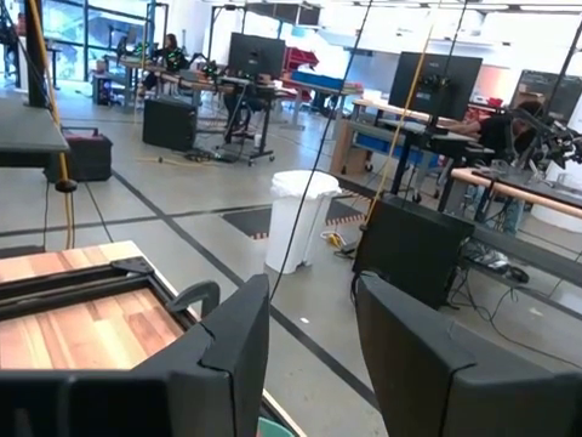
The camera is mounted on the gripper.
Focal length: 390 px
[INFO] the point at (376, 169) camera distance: 5.3 metres
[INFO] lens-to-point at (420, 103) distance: 2.8 metres
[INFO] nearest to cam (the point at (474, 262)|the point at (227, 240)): the point at (474, 262)
